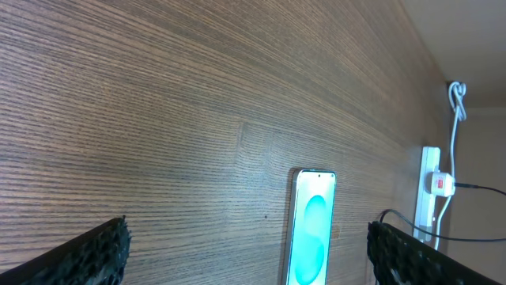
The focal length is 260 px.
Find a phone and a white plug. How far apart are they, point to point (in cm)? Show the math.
Phone: at (315, 182), depth ≈ 26.6 cm
White plug: at (443, 180), depth ≈ 51.8 cm
Gap in the image plane ≈ 32.7 cm
Depth gap = 51.8 − 26.6 = 25.2 cm
Distance = √(gap in the image plane² + depth gap²) = √(32.7² + 25.2²) = 41.3 cm
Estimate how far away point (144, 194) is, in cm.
15.5
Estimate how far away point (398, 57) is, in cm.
44.5
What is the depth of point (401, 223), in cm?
48.6
